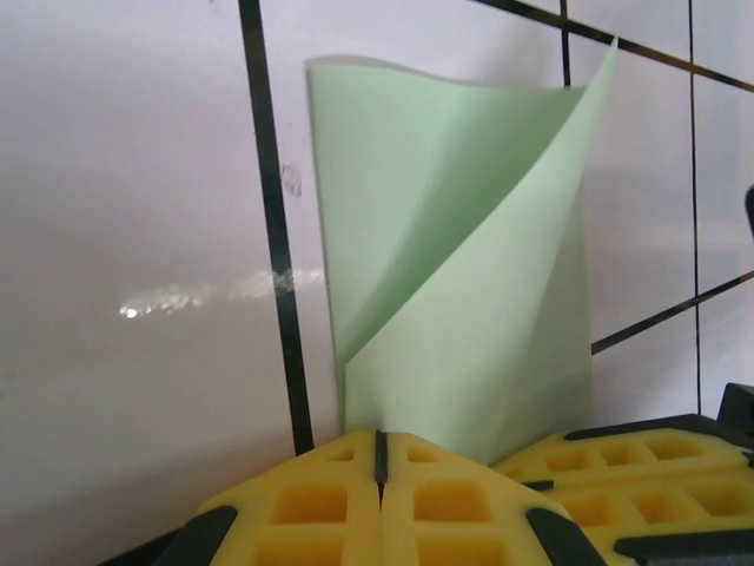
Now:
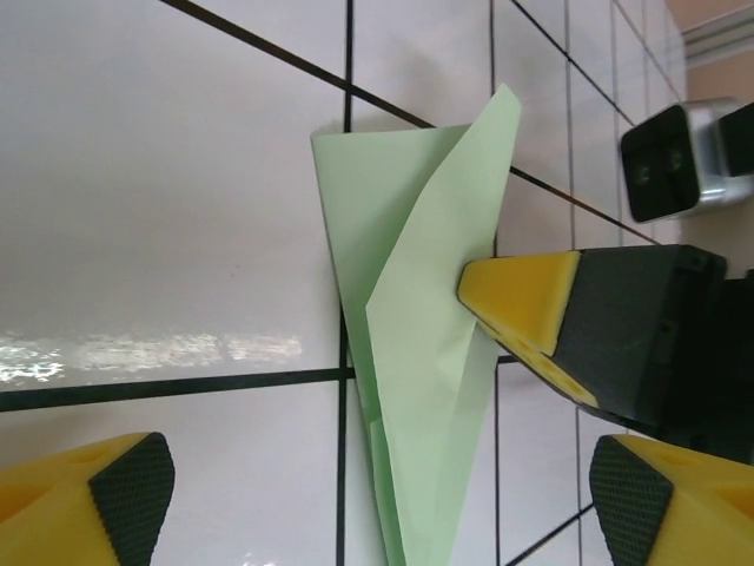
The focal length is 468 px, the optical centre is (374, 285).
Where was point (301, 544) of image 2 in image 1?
out of view
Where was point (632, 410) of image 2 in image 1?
moved
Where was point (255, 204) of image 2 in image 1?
[30, 228]
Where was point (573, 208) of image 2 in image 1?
[693, 80]
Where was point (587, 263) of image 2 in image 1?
moved
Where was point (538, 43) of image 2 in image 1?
out of view
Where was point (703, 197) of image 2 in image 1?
out of view
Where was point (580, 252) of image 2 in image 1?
moved
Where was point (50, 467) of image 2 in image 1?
on the gripper
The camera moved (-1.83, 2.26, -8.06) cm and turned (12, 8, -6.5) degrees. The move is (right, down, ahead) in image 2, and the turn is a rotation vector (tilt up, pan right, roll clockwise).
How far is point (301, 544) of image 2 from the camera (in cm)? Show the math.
Match in image 1: out of view, so can't triangulate
Estimated depth: about 14.1 cm
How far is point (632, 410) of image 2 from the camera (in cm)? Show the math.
Match in image 1: it moved, so can't triangulate
Estimated depth: about 14.3 cm
